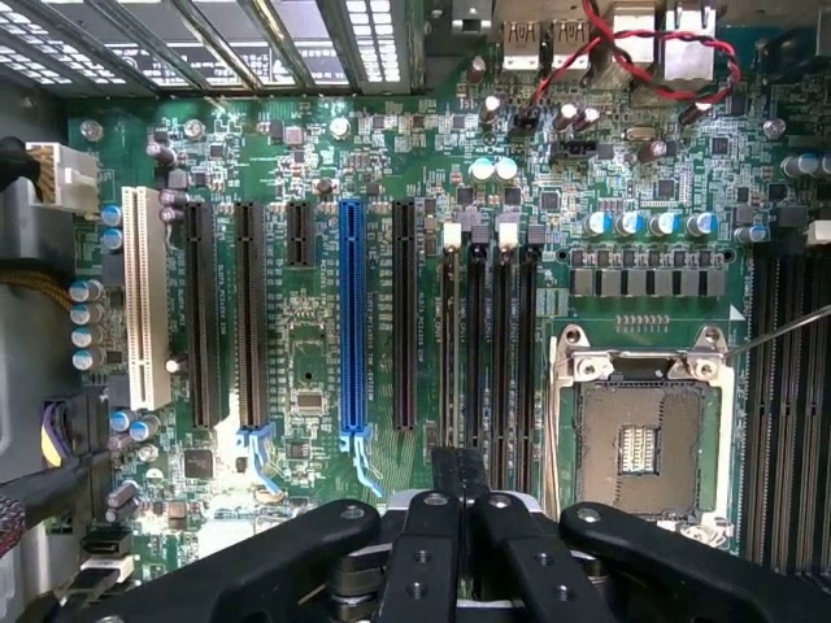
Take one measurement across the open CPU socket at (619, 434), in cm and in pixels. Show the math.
Actual span: about 7.5 cm
Endpoints: (551, 433), (733, 436)
Span in the image = sqrt((733 - 551)^2 + (436 - 433)^2) = 182 px
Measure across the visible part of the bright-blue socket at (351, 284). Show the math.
Actual span: about 9.2 cm
Endpoints: (351, 199), (351, 436)
Span in the image = 436 - 199 = 237 px
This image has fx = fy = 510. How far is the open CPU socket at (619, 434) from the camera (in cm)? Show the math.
Distance from the camera = focal length * actual span / span in the image = 510 * 7.5 / 182 = 21.0 cm
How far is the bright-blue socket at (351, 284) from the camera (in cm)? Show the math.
Distance from the camera = focal length * actual span / span in the image = 510 * 9.2 / 237 = 19.8 cm
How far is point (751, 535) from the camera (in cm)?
20.9
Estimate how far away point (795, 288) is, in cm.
20.0
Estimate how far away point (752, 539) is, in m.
0.21
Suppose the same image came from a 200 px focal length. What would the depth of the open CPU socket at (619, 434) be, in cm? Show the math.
Distance from the camera = focal length * actual span / span in the image = 200 * 7.5 / 182 = 8.2 cm
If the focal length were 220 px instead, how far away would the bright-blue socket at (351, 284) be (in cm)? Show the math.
Distance from the camera = focal length * actual span / span in the image = 220 * 9.2 / 237 = 8.5 cm
